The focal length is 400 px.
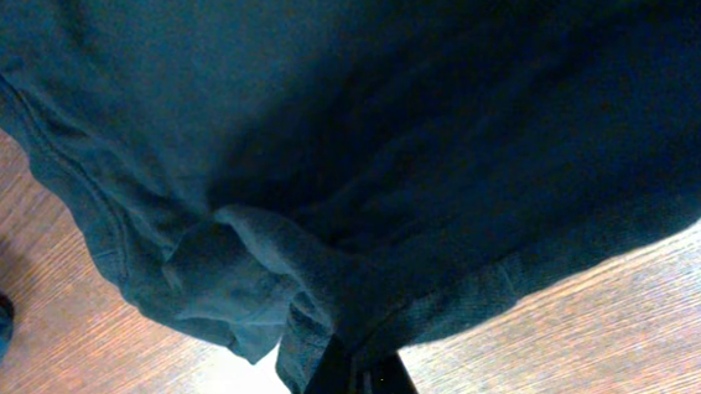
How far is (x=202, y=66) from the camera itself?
175 millimetres

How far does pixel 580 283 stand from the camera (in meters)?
0.170

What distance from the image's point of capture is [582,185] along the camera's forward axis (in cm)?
14.7

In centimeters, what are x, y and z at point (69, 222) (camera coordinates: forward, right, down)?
(22.1, -15.1, 1.4)

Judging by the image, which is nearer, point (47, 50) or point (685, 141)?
point (685, 141)

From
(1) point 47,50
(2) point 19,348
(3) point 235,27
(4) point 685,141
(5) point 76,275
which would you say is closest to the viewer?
(4) point 685,141

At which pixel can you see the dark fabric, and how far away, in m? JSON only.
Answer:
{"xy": [377, 138], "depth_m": 0.169}

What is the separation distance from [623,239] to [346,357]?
0.430 feet

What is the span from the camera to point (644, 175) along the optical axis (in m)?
0.140

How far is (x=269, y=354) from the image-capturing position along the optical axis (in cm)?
22.2

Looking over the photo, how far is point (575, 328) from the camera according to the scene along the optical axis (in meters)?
0.177

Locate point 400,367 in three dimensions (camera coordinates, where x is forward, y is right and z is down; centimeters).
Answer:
(7.0, 0.9, 3.0)

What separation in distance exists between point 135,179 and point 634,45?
0.717 ft

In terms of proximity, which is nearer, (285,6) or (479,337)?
(285,6)

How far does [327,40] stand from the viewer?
160mm

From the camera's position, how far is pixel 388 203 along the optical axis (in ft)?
0.563

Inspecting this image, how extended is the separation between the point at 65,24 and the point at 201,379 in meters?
0.197

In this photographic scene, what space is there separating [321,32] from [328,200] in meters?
0.069
